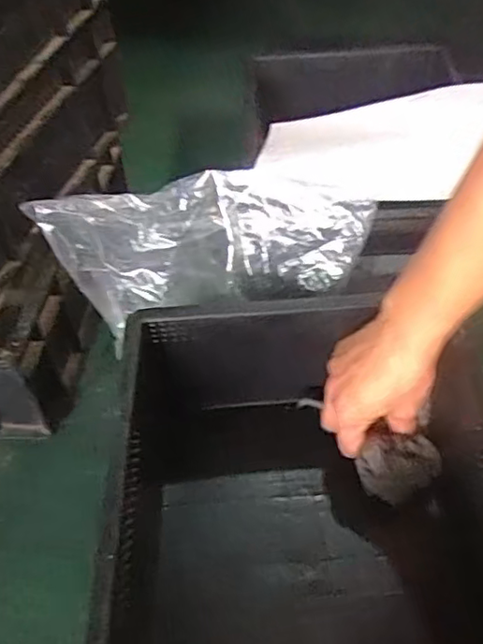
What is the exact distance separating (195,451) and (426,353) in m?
0.207

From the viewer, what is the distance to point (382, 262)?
591mm

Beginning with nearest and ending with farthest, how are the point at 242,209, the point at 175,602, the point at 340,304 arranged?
the point at 175,602 < the point at 340,304 < the point at 242,209

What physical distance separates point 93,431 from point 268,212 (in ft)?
0.774

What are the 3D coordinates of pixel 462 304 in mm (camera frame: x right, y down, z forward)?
(135, -11, 382)

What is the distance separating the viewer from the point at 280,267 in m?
0.513

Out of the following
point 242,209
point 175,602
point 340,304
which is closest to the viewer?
point 175,602

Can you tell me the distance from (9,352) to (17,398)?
0.067 meters

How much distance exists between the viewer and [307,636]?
414 mm

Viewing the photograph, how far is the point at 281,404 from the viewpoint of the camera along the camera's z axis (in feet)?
1.755

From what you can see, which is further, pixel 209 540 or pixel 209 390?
pixel 209 390

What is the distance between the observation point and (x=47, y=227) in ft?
1.623

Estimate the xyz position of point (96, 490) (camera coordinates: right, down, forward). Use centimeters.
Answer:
(-11.3, 13.2, 49.6)

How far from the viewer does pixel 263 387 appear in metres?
0.536

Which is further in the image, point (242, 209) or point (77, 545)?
point (242, 209)

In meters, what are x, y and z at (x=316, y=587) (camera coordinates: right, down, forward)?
(0.052, 0.182, 0.436)

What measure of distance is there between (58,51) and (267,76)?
0.324 m

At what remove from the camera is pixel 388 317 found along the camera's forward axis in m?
0.413

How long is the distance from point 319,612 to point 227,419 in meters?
0.164

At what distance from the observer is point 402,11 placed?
4.407ft

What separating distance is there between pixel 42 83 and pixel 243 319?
0.824ft

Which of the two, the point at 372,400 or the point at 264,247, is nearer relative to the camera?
the point at 372,400

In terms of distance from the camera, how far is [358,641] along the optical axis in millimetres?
411
